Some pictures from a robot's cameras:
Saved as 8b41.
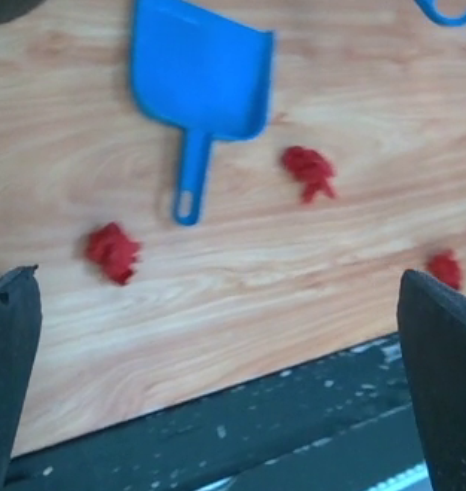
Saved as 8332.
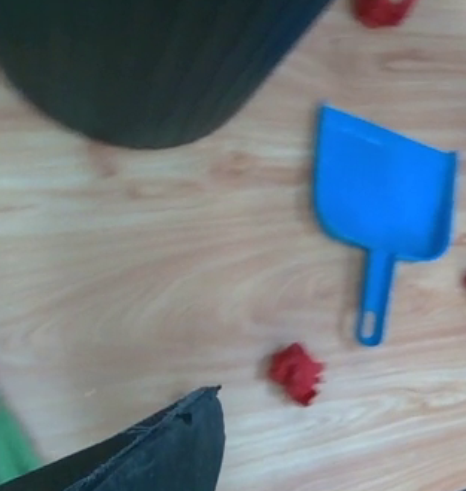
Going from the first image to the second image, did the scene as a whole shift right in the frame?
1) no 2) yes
2)
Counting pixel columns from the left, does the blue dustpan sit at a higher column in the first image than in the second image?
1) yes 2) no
2)
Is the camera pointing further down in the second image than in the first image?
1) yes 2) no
2)
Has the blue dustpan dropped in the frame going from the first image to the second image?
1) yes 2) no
1)
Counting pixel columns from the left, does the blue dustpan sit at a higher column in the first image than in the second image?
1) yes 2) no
2)
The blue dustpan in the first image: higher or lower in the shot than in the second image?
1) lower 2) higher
2)
